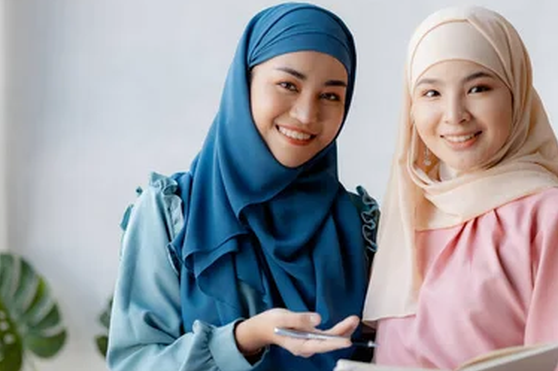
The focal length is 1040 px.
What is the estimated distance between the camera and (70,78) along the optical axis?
392 centimetres

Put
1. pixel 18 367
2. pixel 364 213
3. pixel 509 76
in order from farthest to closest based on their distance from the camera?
pixel 18 367
pixel 364 213
pixel 509 76

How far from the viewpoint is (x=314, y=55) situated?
1.67 metres

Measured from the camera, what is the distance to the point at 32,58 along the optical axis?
12.8 ft

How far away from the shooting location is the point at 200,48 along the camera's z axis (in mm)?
3912

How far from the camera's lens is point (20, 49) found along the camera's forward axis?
3910 millimetres

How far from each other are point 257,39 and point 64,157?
231 centimetres

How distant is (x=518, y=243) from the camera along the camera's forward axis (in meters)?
1.51

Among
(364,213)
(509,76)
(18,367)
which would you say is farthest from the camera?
(18,367)

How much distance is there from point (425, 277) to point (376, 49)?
235cm

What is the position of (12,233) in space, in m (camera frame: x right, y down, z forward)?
(-0.99, 0.18, 3.92)

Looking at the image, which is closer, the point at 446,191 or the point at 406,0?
the point at 446,191

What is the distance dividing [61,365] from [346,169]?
1.29 m

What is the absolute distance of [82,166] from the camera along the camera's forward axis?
12.9ft

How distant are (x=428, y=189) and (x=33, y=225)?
254 cm

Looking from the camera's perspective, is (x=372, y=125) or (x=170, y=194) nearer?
(x=170, y=194)

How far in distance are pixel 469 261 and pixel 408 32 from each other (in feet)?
7.93

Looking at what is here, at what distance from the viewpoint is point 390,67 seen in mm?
3870

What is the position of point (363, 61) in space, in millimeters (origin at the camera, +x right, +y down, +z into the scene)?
(314, -461, 3889)

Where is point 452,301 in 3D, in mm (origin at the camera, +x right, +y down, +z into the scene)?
(259, 173, 1542)

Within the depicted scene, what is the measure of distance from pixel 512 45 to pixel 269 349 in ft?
1.98

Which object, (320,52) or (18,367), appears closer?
(320,52)

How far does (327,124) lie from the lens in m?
1.72
